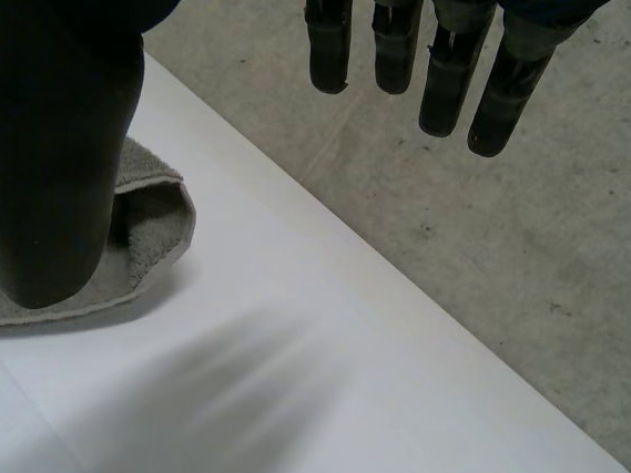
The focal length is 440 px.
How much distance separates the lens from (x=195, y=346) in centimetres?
28.8

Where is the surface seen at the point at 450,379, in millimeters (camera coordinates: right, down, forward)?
(148, 157, 476)

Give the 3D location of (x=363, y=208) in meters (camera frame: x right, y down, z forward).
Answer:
(0.075, -0.044, 0.694)

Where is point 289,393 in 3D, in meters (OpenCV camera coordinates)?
(-0.018, 0.110, 0.304)

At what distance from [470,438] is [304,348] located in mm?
183

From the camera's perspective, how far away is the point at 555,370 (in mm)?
606

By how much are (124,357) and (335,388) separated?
163 mm

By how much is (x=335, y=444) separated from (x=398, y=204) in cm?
44.0

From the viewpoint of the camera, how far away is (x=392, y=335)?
1.573 feet

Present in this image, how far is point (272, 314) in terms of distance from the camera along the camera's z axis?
14.67 inches

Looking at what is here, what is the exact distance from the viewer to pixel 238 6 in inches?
29.15

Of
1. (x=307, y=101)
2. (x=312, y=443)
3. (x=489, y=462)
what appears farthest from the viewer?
(x=307, y=101)

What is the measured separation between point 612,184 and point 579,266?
0.112m

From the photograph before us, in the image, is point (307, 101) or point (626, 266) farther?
point (307, 101)

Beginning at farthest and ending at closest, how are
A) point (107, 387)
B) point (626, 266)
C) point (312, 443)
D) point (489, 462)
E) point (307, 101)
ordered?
1. point (307, 101)
2. point (626, 266)
3. point (489, 462)
4. point (312, 443)
5. point (107, 387)

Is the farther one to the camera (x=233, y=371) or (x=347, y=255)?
(x=347, y=255)

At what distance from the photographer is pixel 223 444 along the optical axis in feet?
0.779

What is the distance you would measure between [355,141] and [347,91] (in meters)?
0.078

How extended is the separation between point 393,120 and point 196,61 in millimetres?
383

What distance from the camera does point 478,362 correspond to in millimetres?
566

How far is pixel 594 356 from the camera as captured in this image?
1.914 ft

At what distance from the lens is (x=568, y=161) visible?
1.870ft

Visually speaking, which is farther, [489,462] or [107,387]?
[489,462]
